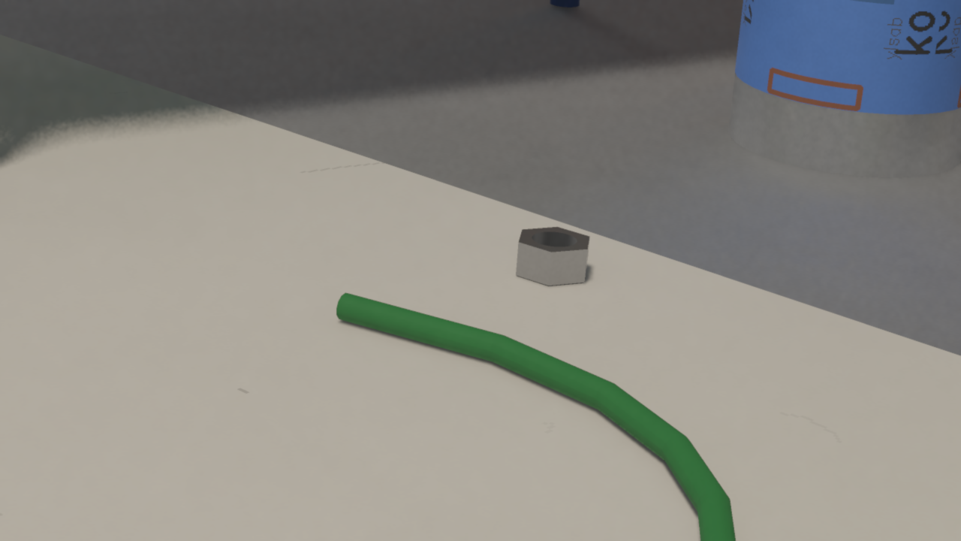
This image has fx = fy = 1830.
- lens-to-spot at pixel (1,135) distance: 400 millimetres
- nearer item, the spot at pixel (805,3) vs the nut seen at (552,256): the nut seen at (552,256)
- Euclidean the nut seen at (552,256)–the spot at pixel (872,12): 117 millimetres
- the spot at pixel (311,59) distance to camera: 486 millimetres
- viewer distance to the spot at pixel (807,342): 319 millimetres
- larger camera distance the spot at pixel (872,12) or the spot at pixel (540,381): the spot at pixel (872,12)
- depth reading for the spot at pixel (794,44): 416 millimetres
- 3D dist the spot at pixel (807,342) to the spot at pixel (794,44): 117 millimetres
